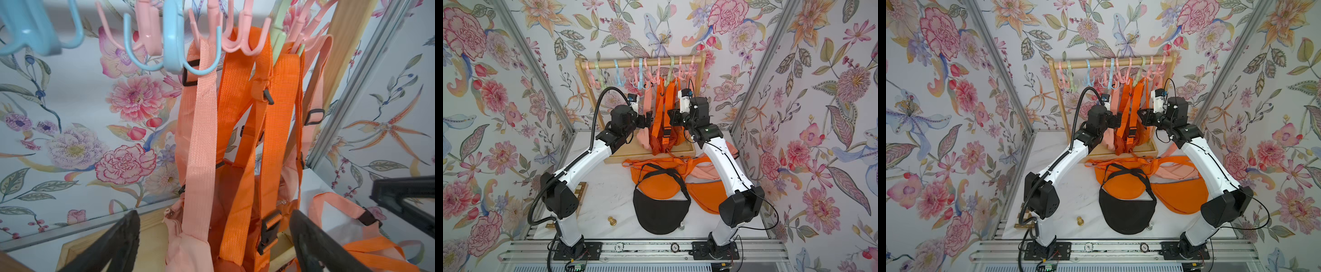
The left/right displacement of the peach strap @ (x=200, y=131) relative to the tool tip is 1.6 cm to the left.
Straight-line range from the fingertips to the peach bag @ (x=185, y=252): 15.8 cm.
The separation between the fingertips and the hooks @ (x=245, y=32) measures 16.1 cm.
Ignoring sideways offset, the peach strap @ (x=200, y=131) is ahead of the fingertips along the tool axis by 8.4 cm.
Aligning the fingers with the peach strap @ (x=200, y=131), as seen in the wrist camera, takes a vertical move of 1.5 cm up.
